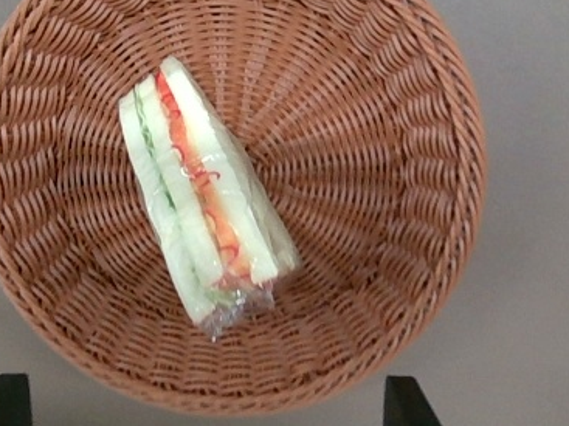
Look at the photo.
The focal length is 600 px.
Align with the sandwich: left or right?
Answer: For the sandwich, it's left.
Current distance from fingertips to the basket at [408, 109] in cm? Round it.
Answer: It measures 24 cm.
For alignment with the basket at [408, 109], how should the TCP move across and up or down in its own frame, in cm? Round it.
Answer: Move 10 cm right and 7 cm up.
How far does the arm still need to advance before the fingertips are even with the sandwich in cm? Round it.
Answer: About 14 cm.
